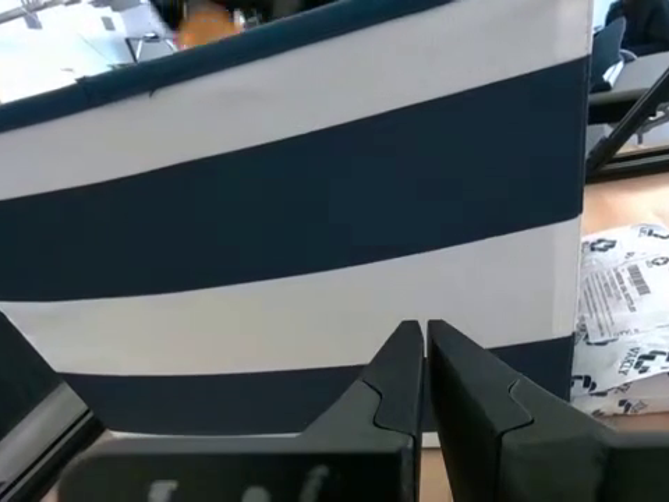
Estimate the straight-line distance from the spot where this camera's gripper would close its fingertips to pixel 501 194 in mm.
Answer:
100

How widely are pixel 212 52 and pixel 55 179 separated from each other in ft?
0.342

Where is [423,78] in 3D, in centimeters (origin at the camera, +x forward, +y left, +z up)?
(16.5, -3.3, 6.4)

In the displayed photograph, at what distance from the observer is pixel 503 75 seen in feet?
0.530

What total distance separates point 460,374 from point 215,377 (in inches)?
9.25

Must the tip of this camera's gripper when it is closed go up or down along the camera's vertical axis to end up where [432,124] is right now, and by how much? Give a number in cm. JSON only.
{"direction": "up", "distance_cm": 6.9}

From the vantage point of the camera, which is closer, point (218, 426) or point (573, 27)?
point (573, 27)

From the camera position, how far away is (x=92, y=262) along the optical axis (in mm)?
249

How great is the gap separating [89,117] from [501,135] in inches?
6.60

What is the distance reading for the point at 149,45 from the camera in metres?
4.213

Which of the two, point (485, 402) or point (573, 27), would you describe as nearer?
point (485, 402)

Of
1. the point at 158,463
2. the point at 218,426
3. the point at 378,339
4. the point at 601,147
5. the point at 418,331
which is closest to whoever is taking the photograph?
the point at 158,463

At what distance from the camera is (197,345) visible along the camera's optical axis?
0.269 m

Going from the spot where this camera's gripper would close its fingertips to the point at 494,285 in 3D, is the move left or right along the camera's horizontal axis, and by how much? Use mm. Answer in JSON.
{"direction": "right", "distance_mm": 54}

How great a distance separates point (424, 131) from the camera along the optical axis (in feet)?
0.575

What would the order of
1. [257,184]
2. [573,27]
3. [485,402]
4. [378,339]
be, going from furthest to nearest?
[378,339], [257,184], [573,27], [485,402]

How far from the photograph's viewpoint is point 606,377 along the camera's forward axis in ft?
0.832

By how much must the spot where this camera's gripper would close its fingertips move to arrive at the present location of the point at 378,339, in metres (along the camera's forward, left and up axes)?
(0.127, -0.003, -0.026)

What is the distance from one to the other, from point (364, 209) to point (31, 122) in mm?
146

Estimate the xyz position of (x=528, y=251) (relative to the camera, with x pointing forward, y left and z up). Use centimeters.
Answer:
(19.4, -8.7, 0.0)

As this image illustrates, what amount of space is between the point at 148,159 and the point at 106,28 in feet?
15.241

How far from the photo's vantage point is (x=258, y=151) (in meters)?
0.189

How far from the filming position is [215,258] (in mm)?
227

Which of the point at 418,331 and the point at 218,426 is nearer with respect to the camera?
the point at 418,331

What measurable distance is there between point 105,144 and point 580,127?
0.644ft

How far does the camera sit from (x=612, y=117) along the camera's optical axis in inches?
34.72

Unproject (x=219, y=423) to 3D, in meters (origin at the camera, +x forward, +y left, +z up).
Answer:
(0.312, 0.077, -0.117)
